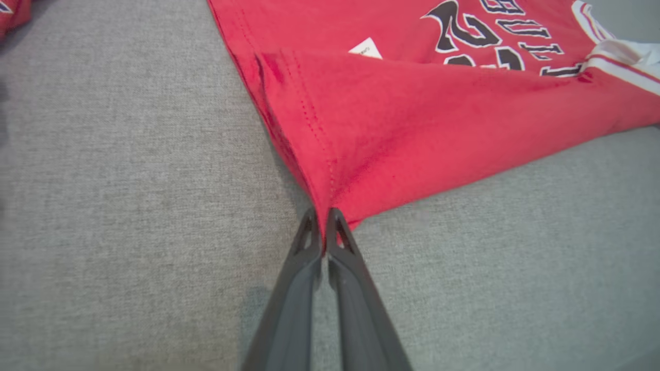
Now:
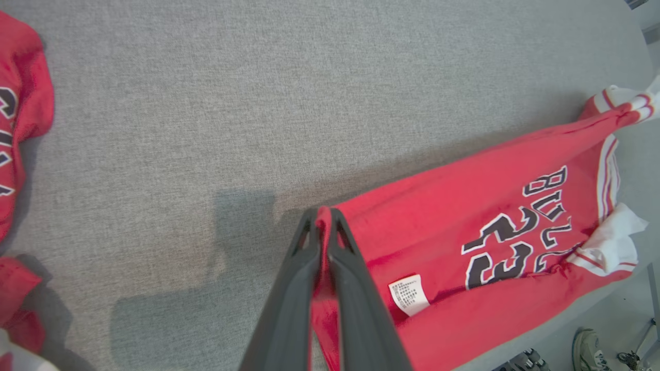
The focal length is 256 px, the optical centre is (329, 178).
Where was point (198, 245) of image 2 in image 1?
[169, 90]
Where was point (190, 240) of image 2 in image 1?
[161, 84]
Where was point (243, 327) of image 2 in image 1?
[200, 187]
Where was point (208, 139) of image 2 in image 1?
[203, 12]
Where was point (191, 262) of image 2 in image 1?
[156, 103]
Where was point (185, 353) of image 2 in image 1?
[116, 206]
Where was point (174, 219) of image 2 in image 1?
[151, 64]
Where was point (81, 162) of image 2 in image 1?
[84, 16]
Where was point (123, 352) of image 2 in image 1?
[43, 190]
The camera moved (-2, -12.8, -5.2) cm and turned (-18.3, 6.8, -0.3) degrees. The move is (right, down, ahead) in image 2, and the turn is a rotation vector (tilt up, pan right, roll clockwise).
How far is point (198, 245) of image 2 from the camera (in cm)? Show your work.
Same point in image 1: (169, 90)
Lens distortion: small
With the camera's turn undone = (169, 90) rotated by (18.3, -6.8, 0.3) degrees = (84, -34)
Disparity in y = -34 - 245 = -279 px
Pixels from centre = -34 - 178 = -212 px
Depth = (focal length * move down - pixels from centre * move ahead) / disparity = (256 * (-12.8) - (-212) * (-5.2)) / (-279) = (-3276.8 - 1102.4) / (-279) = -4379.2 / (-279) = 15.7 cm
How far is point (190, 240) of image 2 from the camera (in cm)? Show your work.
Same point in image 1: (161, 84)
Lens distortion: small
With the camera's turn undone = (161, 84) rotated by (18.3, -6.8, 0.3) degrees = (70, -45)
Disparity in y = -45 - 240 = -285 px
Pixels from centre = -45 - 178 = -223 px
Depth = (focal length * move down - pixels from centre * move ahead) / disparity = (256 * (-12.8) - (-223) * (-5.2)) / (-285) = (-3276.8 - 1159.6) / (-285) = -4436.4 / (-285) = 15.6 cm
